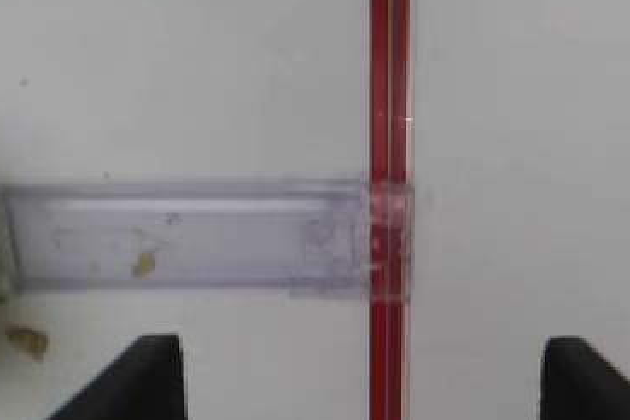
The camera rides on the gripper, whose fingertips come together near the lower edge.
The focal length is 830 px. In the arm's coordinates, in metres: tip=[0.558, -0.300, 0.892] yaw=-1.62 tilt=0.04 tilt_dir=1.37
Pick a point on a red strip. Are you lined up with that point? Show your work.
Red strip: at (391, 45)
Going straight down, the gripper lands at: (380, 130)
Offset right in the image ~ 0.003 m
Offset up in the image ~ 0.025 m
Image right, in the arm's axes = (cos(yaw), sin(yaw)) = (cos(-1.62), sin(-1.62)) = (-0.049, -0.999)
Image up, in the arm's axes = (-sin(yaw), cos(yaw)) = (0.999, -0.049)
Move = offset right * image right + offset up * image up = 0.003 * (-0.049, -0.999) + 0.025 * (0.999, -0.049) = (0.025, -0.004) m
New position = tip + move = (0.558, -0.300) + (0.025, -0.004) = (0.583, -0.304) m
Length of the move = sqrt(0.025**2 + (-0.004)**2) = 0.025 m
Lined up (within 0.02 m)? 0.025 >= 0.02, so no
